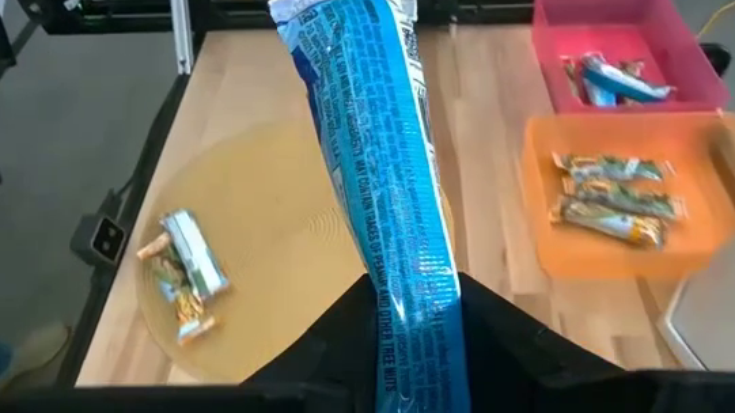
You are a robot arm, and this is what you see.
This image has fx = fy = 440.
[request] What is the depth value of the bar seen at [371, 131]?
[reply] about 4.0 inches
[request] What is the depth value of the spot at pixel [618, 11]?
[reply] about 27.3 inches
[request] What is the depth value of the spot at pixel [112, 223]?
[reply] about 19.8 inches
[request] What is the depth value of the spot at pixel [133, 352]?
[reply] about 17.7 inches
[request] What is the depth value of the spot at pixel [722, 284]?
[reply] about 13.6 inches
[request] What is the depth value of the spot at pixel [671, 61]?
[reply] about 24.2 inches
